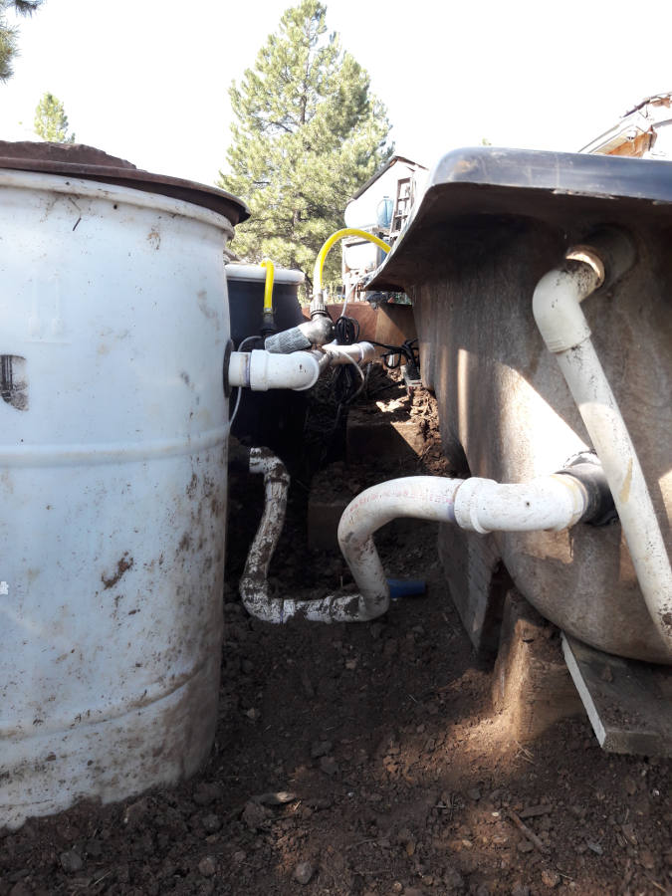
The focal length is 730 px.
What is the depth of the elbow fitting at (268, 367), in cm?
105.5
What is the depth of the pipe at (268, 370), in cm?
105.5
